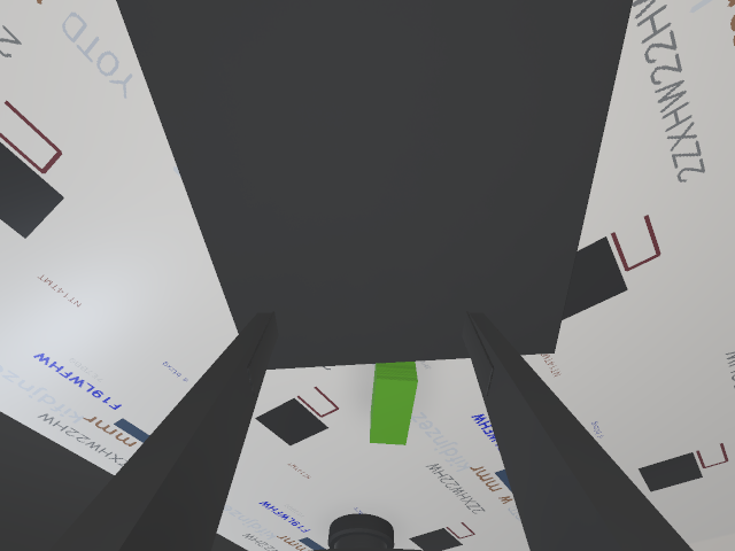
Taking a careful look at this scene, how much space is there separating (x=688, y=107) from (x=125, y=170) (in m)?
0.367

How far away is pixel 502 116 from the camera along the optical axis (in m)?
0.143

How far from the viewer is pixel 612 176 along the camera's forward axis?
223 mm

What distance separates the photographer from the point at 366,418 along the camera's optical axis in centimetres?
34.8

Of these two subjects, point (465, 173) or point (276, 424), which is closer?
point (465, 173)

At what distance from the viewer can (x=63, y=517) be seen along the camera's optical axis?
1687 millimetres

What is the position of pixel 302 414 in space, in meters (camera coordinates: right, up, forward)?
(-0.068, -0.147, 0.348)

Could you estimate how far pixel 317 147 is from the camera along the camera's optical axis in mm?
151

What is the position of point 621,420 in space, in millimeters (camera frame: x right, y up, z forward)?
(262, -149, 339)

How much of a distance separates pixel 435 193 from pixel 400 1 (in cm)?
7.6

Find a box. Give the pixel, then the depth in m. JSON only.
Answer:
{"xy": [385, 161], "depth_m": 0.154}

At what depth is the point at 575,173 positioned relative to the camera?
0.154 metres

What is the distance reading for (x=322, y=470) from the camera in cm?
39.5

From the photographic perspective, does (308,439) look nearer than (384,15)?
No

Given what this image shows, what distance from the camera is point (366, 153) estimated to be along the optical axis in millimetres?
152

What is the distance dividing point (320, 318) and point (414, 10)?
15.3cm

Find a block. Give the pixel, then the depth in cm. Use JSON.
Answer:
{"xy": [393, 402], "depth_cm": 28.7}

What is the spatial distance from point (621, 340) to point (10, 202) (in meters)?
0.501

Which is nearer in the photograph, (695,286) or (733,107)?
(733,107)
